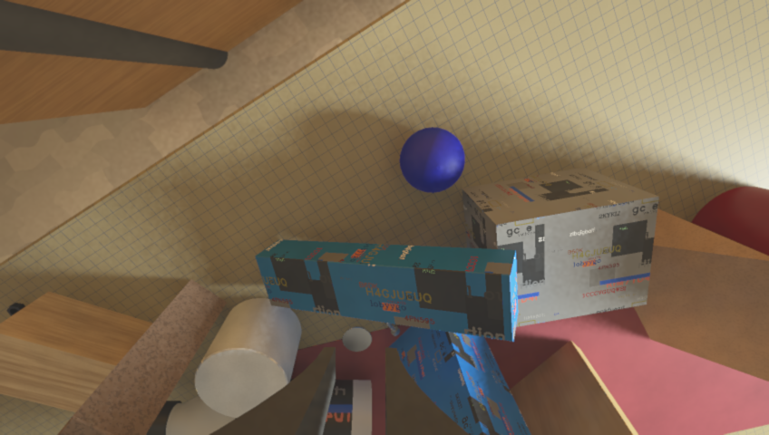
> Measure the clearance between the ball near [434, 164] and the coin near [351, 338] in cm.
13.4
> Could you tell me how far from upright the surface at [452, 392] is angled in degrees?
0
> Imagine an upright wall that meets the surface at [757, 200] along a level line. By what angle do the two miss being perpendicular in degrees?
88
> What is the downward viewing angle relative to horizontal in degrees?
69
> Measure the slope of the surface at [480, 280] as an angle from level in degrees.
27
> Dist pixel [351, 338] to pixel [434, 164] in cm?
17.3
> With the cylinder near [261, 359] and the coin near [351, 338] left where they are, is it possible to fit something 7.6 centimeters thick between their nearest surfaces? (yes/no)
no
